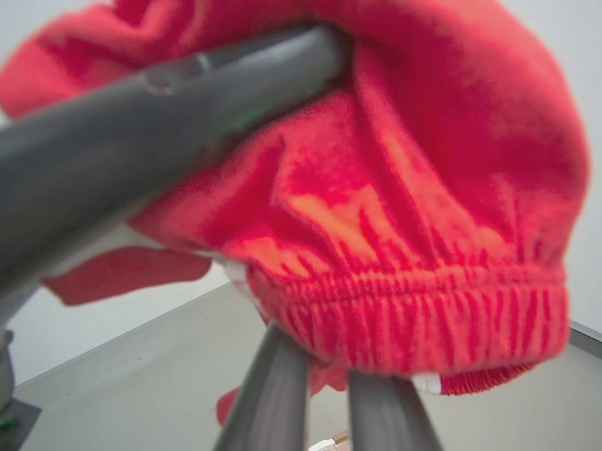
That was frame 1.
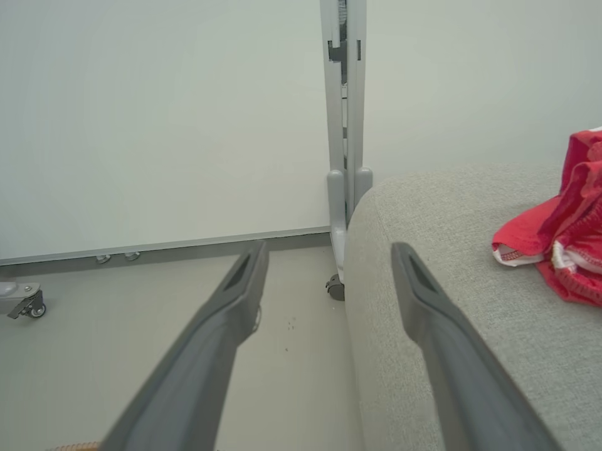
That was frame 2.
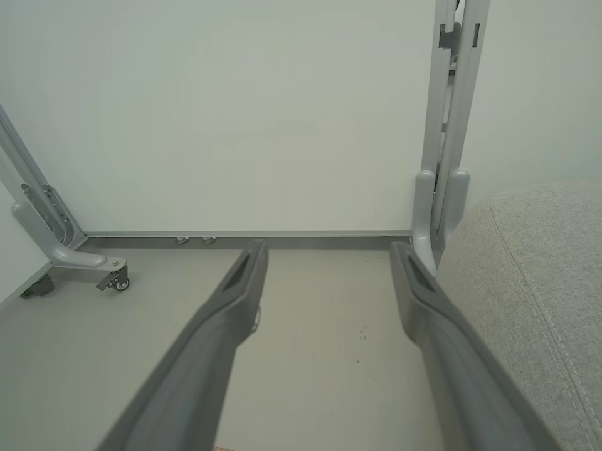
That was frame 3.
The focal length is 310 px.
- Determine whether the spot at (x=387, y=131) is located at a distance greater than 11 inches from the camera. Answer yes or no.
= Yes
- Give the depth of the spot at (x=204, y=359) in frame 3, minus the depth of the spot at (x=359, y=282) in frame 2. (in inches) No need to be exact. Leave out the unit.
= -12
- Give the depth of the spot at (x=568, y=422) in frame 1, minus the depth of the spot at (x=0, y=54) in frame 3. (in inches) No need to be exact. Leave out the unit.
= -4
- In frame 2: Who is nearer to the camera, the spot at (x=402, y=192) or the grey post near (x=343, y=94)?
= spot at (x=402, y=192)
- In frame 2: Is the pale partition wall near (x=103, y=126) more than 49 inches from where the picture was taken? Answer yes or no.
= No
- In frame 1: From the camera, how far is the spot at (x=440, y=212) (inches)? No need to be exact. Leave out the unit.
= 3
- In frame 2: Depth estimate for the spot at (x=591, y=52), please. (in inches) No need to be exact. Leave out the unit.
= 23
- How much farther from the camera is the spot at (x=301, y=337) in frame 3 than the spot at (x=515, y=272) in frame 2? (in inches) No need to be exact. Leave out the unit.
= 15
